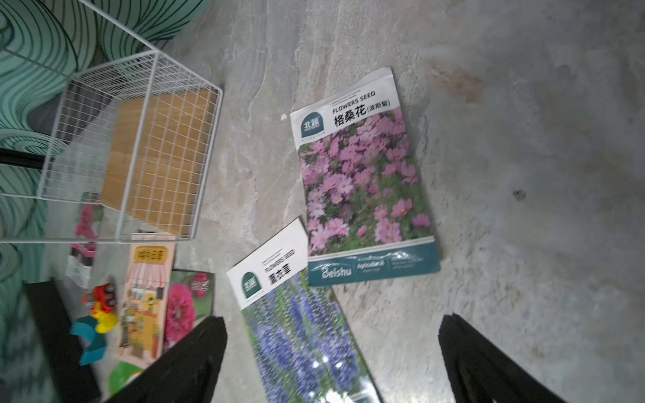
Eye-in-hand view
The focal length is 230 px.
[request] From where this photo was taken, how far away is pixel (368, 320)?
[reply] 193 mm or so.
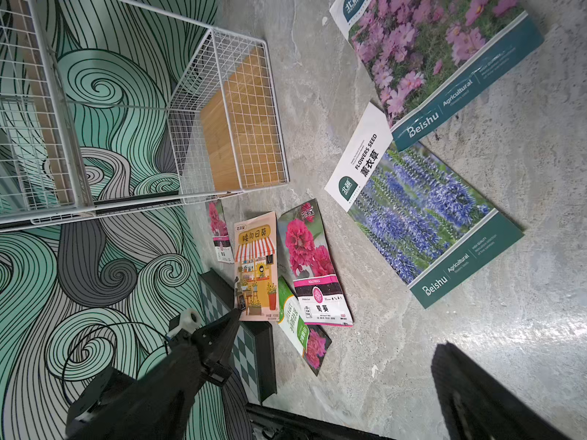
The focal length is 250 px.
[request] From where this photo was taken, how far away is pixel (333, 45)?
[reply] 268 mm or so.
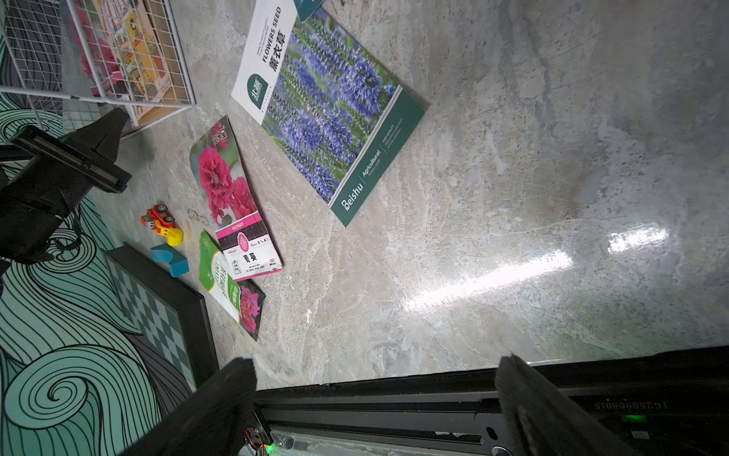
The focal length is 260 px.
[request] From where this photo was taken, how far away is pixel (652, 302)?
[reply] 141 mm or so.
